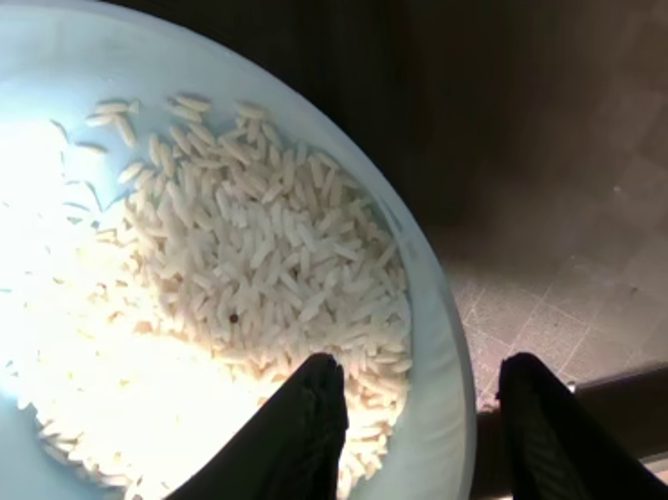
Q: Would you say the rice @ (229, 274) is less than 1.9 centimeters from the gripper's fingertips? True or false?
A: False
